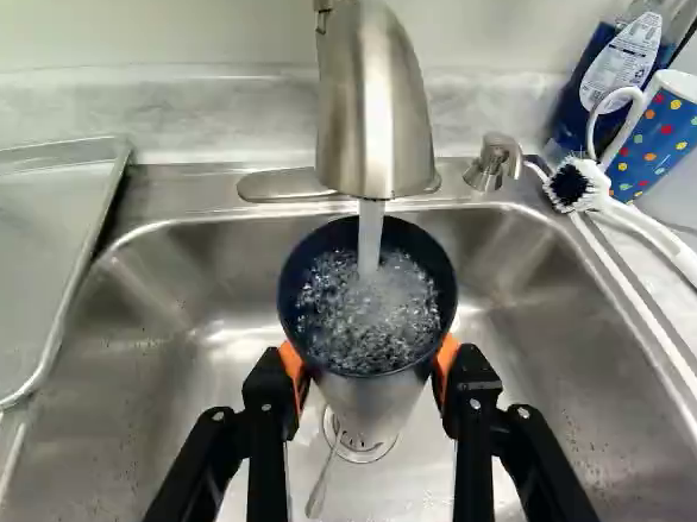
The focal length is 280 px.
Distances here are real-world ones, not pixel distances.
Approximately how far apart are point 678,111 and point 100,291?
607 millimetres

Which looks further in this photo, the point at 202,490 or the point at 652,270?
the point at 652,270

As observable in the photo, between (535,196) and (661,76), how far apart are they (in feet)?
0.54

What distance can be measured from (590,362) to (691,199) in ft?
0.91

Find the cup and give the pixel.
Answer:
(374,401)

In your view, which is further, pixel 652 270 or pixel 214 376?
pixel 214 376

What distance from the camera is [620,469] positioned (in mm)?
258

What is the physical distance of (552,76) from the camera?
392 mm

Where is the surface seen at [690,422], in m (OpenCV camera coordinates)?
(0.297, 0.140, 0.207)

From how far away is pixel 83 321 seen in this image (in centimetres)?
26.9

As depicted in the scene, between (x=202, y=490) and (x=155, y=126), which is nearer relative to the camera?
(x=202, y=490)

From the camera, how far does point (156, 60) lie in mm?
350

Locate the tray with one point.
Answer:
(37,258)

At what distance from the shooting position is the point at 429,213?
36.8cm

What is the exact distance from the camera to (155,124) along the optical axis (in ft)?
1.23

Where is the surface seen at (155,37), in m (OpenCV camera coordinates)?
(-0.209, -0.242, 0.333)

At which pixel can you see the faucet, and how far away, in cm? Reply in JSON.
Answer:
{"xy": [374, 105], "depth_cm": 11.3}

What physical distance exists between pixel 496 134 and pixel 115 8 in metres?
0.43

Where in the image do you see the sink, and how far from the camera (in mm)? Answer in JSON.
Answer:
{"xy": [155, 379], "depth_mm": 357}

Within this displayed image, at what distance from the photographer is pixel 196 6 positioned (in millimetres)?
318

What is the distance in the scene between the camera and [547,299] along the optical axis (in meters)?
0.36
